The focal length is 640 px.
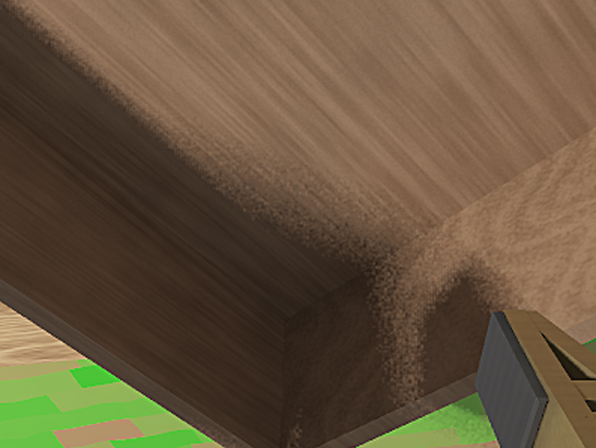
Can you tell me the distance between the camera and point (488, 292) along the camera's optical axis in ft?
0.61

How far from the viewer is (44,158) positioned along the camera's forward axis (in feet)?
0.62

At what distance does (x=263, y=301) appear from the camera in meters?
0.24

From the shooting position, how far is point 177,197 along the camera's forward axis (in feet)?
0.70

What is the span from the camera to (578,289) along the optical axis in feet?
0.54

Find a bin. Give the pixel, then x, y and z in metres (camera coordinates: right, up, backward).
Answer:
(254, 115), at (-0.013, 0.033, -0.195)

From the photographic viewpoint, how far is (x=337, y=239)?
0.22 meters

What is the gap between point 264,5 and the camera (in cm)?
17.5

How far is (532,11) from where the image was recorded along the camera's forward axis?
17.7 cm

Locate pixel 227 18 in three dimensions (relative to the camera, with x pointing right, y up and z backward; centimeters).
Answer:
(-2.0, 5.7, -17.7)

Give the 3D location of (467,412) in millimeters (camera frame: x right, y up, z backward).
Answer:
(72, -81, -284)
